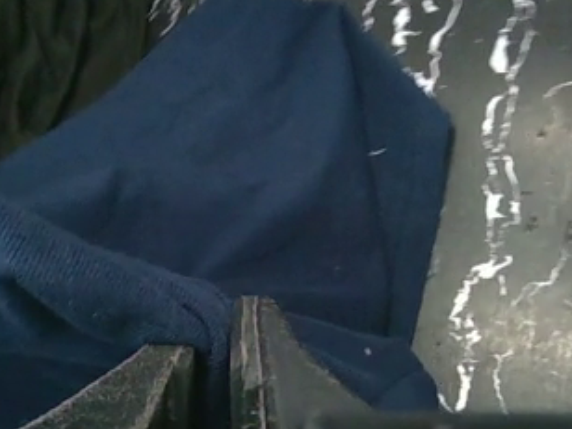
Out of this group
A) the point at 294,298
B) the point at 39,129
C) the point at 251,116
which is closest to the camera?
the point at 294,298

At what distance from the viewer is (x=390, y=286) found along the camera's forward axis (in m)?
0.433

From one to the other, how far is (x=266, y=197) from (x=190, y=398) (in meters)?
0.323

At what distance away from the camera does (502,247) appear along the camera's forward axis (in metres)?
0.428

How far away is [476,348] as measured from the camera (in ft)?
1.364

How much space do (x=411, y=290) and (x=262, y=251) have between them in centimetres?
9.4

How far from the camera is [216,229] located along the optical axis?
0.414 m

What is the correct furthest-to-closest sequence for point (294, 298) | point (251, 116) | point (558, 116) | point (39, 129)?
point (39, 129)
point (251, 116)
point (558, 116)
point (294, 298)

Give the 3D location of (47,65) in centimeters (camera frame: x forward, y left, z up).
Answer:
(59.3, 19.5, 12.1)

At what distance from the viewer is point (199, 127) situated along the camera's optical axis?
489 millimetres

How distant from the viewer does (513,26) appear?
0.470 meters

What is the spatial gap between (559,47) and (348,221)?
17.1cm

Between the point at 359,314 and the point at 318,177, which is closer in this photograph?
the point at 359,314

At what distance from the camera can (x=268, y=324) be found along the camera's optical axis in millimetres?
123

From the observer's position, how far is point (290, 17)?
496mm

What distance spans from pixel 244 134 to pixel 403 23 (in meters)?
0.135

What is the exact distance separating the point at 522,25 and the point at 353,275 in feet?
0.646

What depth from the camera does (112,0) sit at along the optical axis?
60.5cm

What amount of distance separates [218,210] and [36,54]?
0.268 m

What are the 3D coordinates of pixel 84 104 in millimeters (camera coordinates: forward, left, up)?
(587, 163, 88)

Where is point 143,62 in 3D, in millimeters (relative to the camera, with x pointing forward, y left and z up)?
(527, 103, 110)

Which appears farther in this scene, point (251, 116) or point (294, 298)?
point (251, 116)
